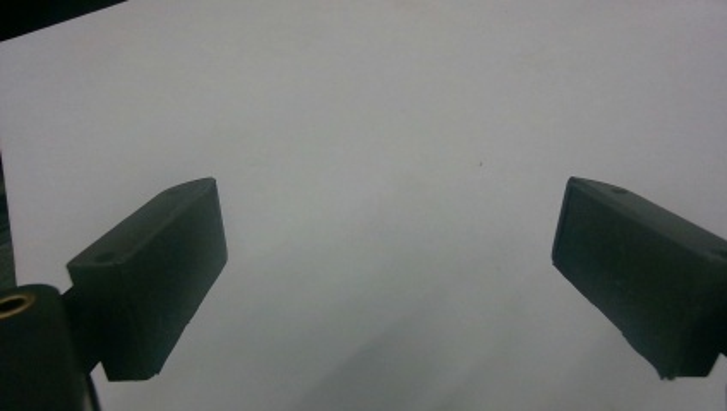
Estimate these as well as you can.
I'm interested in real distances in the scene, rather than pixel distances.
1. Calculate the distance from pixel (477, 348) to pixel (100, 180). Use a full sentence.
A string stretched from pixel (477, 348) to pixel (100, 180) would measure 20.0 centimeters.
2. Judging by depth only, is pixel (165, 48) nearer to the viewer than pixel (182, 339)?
nope
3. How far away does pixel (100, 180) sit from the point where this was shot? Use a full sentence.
Pixel (100, 180) is at a depth of 19.5 centimeters.
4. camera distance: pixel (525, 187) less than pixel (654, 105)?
yep
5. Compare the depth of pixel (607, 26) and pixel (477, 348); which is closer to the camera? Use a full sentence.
When pixel (607, 26) and pixel (477, 348) are compared by distance to the camera, the closer is pixel (477, 348).
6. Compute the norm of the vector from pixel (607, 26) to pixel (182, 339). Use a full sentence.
The estimated distance from pixel (182, 339) to pixel (607, 26) is 31.8 centimeters.
